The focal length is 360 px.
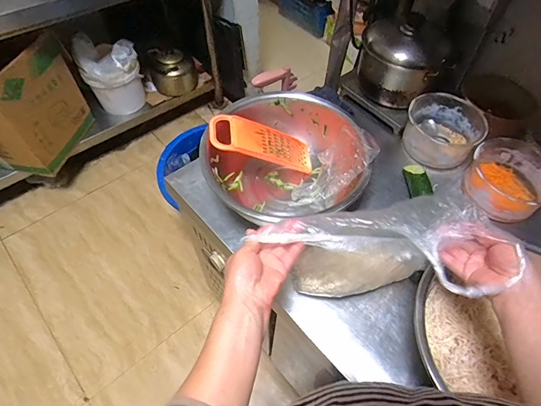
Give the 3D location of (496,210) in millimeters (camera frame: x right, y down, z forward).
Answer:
(474, 16, 711)

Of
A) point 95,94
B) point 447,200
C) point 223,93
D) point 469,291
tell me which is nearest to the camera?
point 469,291

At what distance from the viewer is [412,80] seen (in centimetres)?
81.3

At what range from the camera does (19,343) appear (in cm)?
136.3

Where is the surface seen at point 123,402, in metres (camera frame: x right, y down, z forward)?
(-0.496, 0.676, 1.264)

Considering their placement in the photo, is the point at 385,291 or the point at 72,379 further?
the point at 72,379

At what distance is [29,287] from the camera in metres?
1.485

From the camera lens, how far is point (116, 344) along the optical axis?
1.363m

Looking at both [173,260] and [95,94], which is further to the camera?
[95,94]

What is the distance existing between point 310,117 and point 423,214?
414 millimetres

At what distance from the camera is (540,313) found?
387 mm

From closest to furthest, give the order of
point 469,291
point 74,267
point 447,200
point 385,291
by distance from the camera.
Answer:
point 469,291, point 447,200, point 385,291, point 74,267

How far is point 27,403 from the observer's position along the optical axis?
1.245m

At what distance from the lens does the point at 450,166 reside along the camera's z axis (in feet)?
2.584

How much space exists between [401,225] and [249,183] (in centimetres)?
40.5

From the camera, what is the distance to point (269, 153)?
750mm

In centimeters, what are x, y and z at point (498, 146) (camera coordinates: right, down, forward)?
(51.7, -12.8, 77.0)

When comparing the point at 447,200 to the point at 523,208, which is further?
the point at 523,208

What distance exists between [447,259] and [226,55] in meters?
1.604

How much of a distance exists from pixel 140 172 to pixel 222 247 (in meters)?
1.232

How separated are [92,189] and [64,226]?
8.37 inches

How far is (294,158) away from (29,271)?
4.310ft

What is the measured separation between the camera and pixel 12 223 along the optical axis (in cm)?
166.2
